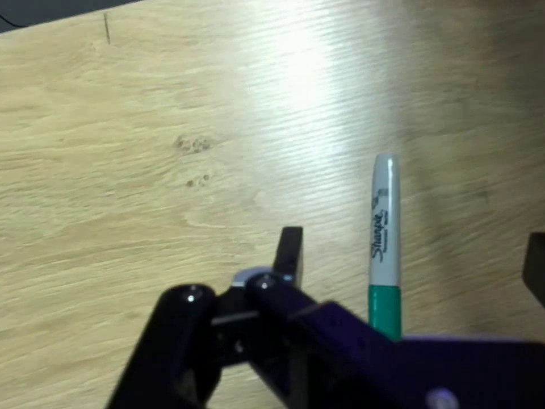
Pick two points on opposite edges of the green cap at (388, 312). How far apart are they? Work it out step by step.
Actual size ≈ 2.1 cm
Edges: (368, 313), (400, 312)
Size in pixels = sqrt((400 - 368)^2 + (313 - 312)^2) = 32 px
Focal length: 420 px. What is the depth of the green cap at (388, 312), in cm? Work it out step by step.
Depth = focal length * actual size / size in pixels = 420 * 2.1 / 32 = 27.6 cm
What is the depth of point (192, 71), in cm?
30.6
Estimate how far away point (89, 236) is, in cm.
28.8
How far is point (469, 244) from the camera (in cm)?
27.6
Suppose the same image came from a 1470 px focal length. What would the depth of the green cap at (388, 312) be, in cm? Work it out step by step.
Depth = focal length * actual size / size in pixels = 1470 * 2.1 / 32 = 96.5 cm
